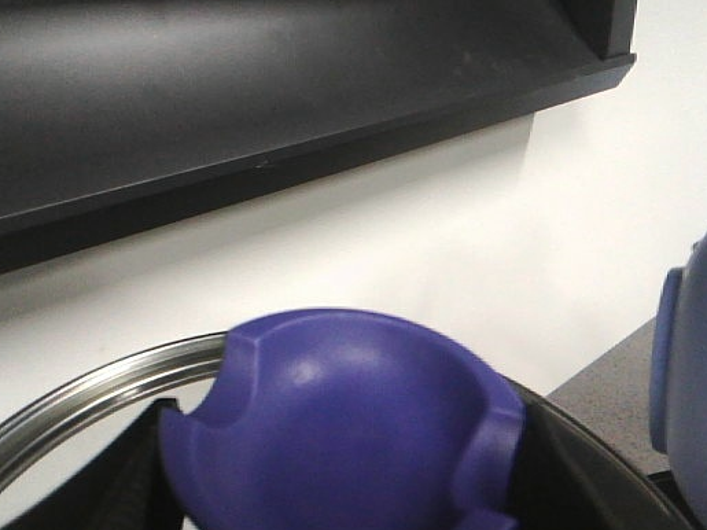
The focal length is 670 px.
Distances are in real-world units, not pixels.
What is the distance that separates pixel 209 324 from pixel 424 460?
0.915 ft

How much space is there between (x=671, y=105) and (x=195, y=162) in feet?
1.81

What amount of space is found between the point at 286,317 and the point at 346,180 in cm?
29.7

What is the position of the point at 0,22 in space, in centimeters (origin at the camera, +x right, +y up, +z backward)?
(-12.9, 8.9, -24.9)

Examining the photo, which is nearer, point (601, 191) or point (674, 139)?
point (601, 191)

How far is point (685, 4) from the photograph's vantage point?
2.064 feet

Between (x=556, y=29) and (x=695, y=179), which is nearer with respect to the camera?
(x=556, y=29)

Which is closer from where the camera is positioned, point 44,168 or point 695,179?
point 44,168

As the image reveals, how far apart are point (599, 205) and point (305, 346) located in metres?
0.56

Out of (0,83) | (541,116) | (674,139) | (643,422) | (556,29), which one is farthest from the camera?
(674,139)

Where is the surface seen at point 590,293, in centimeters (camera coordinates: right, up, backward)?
(23.0, -2.7, -65.8)

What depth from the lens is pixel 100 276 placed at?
1.068 ft

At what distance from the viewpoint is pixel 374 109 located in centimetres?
34.0

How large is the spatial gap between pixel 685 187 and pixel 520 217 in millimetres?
297

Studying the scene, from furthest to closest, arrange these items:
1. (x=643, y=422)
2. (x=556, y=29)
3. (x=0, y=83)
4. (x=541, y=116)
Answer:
(x=643, y=422) → (x=541, y=116) → (x=556, y=29) → (x=0, y=83)

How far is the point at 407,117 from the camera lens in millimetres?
350

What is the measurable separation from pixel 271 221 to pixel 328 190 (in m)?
0.04

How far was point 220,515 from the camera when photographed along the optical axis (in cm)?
9.0

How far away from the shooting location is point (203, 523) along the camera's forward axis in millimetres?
89

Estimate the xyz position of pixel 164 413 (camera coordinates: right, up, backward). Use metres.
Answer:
(-0.029, -0.022, -0.102)

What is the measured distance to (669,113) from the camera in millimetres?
667

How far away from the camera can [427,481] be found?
107 mm

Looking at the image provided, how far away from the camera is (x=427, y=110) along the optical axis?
1.179 feet
